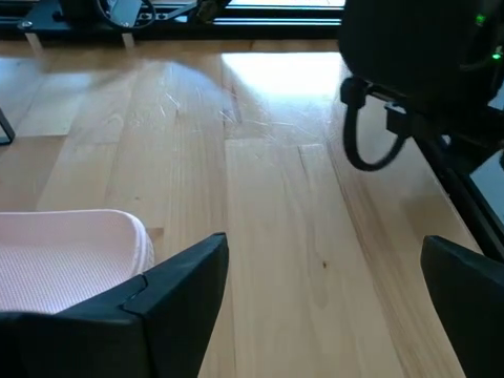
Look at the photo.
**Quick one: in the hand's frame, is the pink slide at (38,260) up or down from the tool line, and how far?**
down: 0.065m

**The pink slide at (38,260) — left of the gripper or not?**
yes

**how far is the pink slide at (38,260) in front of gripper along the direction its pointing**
approximately 0.099m

